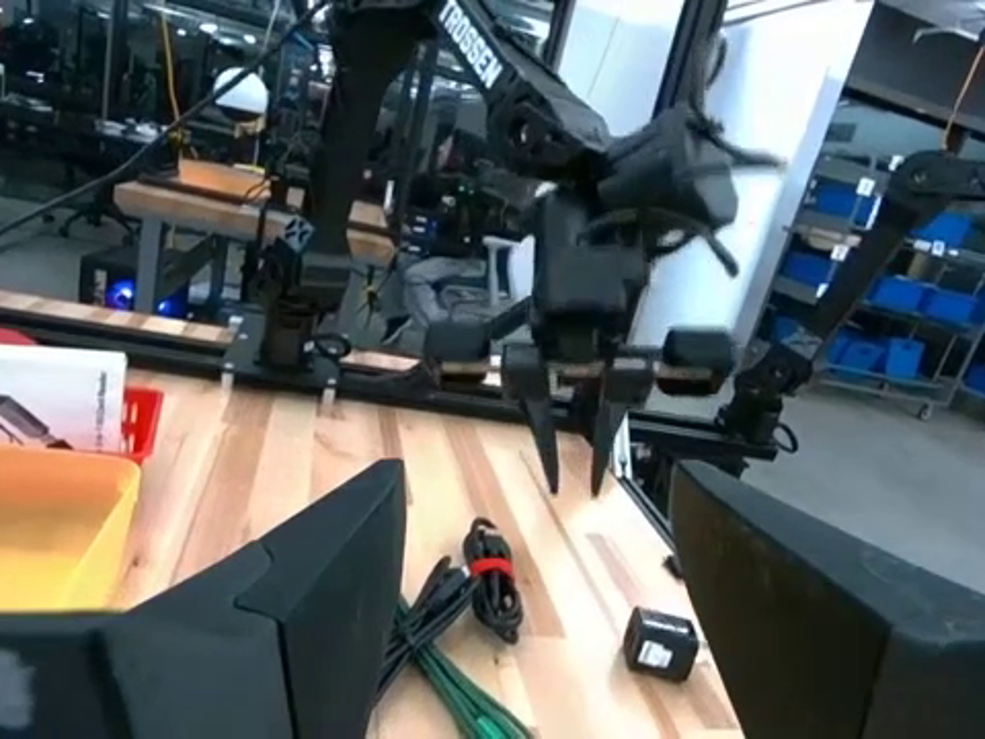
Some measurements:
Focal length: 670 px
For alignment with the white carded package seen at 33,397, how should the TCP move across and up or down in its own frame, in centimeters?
Move the gripper 29.9 cm to the left and 10.2 cm down.
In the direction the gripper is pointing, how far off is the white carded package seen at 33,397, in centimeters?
Something like 29.5 cm.
